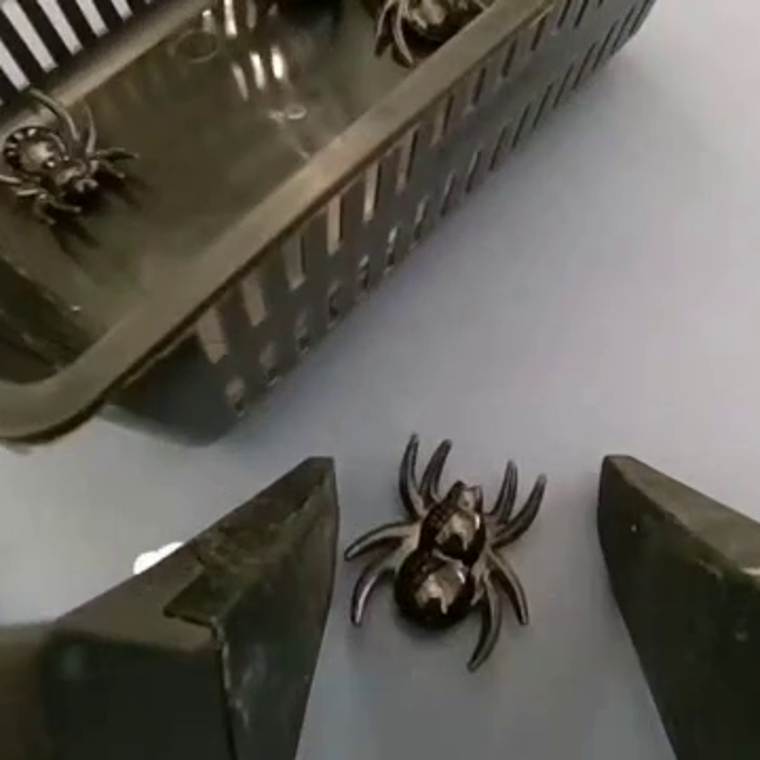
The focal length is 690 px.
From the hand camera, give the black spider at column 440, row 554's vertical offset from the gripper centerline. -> 0.2 in down in the wrist view.
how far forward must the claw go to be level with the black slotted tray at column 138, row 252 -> The black slotted tray at column 138, row 252: 1.4 in.
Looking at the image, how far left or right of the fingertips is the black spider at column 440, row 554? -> Something like 0.2 in to the left.
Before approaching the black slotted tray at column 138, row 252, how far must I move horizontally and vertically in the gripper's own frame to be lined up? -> Move 2.4 in to the left and 1.3 in up.
